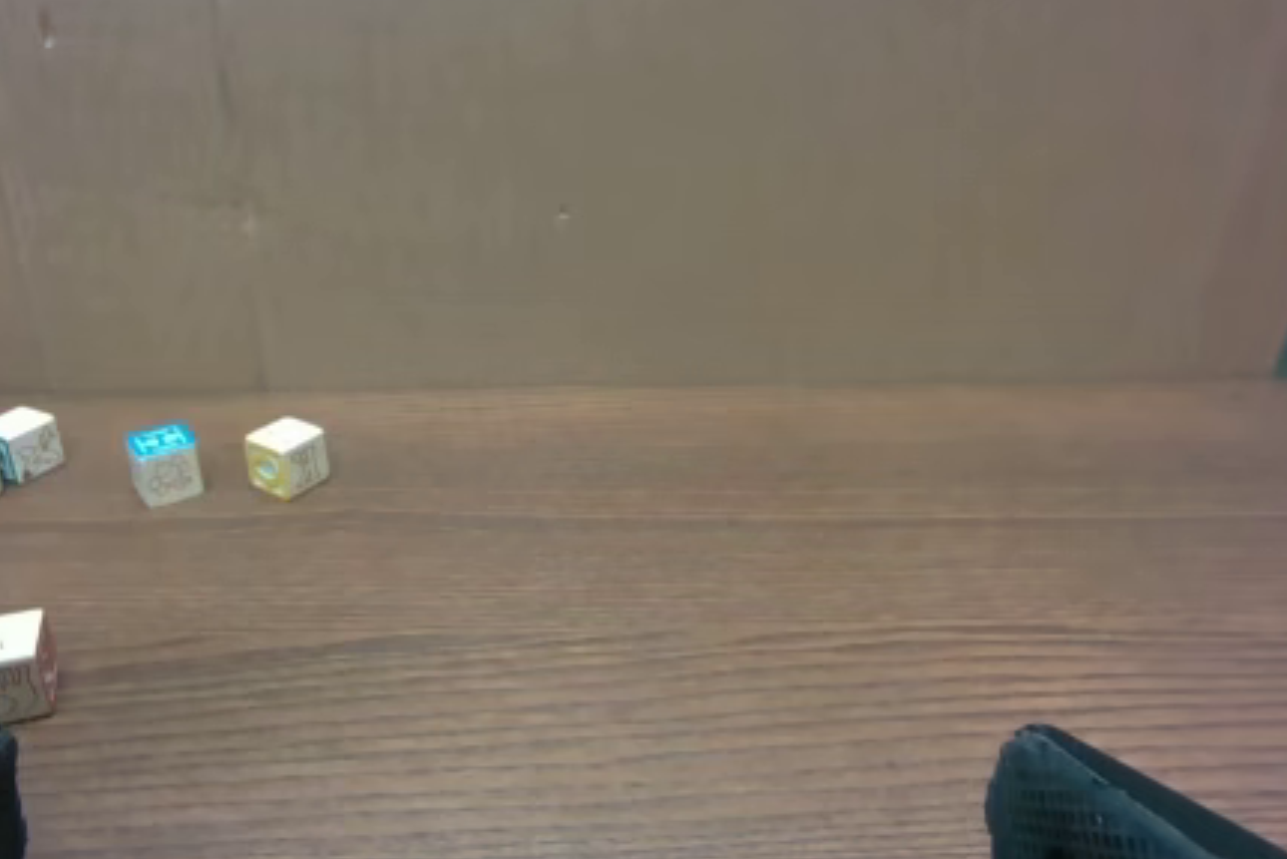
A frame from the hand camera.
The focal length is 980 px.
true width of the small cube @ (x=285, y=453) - 4.1 cm
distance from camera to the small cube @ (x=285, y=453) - 50.1 cm
